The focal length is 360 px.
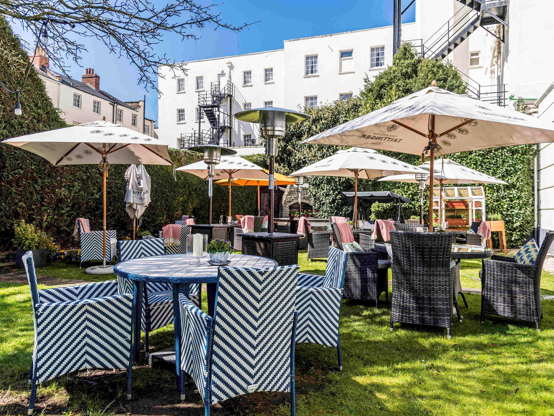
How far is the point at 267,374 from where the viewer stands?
7.32 feet

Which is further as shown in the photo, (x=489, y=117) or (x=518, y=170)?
(x=518, y=170)

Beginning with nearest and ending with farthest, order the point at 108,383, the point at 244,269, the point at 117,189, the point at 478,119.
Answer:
the point at 244,269 → the point at 108,383 → the point at 478,119 → the point at 117,189

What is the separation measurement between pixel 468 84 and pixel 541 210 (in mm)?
6963

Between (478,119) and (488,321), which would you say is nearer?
(478,119)

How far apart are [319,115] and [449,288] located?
14.5 meters

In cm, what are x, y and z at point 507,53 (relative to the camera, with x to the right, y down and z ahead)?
(924, -621, 1454)

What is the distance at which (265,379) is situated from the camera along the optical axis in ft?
7.30

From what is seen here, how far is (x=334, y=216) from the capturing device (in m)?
10.7

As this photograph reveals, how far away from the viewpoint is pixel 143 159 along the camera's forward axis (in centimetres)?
705

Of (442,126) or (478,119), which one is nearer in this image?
(478,119)

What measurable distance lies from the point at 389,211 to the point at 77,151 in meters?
10.8

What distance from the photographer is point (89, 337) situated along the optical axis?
245cm

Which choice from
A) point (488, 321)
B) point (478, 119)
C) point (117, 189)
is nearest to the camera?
point (478, 119)

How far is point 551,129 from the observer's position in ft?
12.3

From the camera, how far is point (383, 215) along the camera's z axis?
14.0 meters

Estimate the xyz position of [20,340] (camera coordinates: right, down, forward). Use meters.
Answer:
(-2.48, 1.28, 3.50)

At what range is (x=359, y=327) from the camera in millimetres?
4139

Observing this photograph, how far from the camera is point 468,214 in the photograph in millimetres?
12167

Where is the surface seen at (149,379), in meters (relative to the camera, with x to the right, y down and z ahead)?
(-1.00, 1.34, 2.82)

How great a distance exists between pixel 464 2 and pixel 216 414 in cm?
1786

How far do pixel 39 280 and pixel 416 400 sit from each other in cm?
595

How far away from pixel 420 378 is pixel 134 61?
16.6ft
